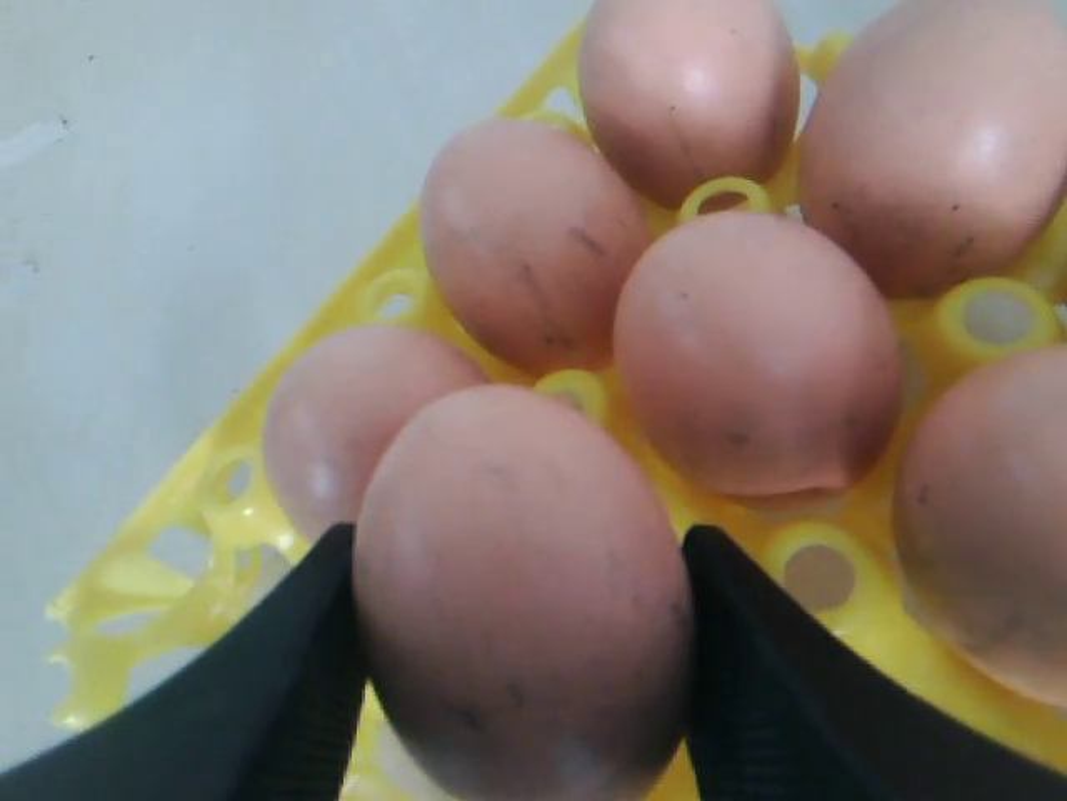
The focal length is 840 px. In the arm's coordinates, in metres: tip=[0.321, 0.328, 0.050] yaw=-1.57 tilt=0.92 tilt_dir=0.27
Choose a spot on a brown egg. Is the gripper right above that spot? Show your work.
Brown egg: at (520, 584)
Spot straight below the gripper: (531, 603)
Gap right in the picture: about 0.010 m
Gap up in the picture: about -0.007 m (measured parallel to the ground, though from here the point appears above the landing spot)
Picture right, in the arm's axes = (cos(yaw), sin(yaw)) = (cos(-1.57), sin(-1.57)) = (0.001, -1.000)
Picture up, in the arm's axes = (-sin(yaw), cos(yaw)) = (1.000, 0.001)
Move = gap right * picture right + gap up * picture up = 0.010 * (0.001, -1.000) + (-0.007) * (1.000, 0.001) = (-0.007, -0.010) m
New position = tip + move = (0.321, 0.328) + (-0.007, -0.010) = (0.314, 0.318) m
Distance to move = sqrt((-0.007)^2 + (-0.010)^2) = 0.012 m
Lined up (within 0.02 m)? 0.012 < 0.02, so yes
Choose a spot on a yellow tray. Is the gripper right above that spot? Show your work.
Yellow tray: at (185, 576)
Spot straight below the gripper: (531, 603)
Gap right in the picture: about -0.092 m
Gap up in the picture: about 0.022 m
Picture right, in the arm's axes = (cos(yaw), sin(yaw)) = (cos(-1.57), sin(-1.57)) = (0.001, -1.000)
Picture up, in the arm's axes = (-sin(yaw), cos(yaw)) = (1.000, 0.001)
Move = gap right * picture right + gap up * picture up = -0.092 * (0.001, -1.000) + 0.022 * (1.000, 0.001) = (0.022, 0.092) m
New position = tip + move = (0.321, 0.328) + (0.022, 0.092) = (0.343, 0.420) m
Distance to move = sqrt(0.022^2 + 0.092^2) = 0.095 m
Lined up (within 0.02 m)? 0.095 >= 0.02, so no
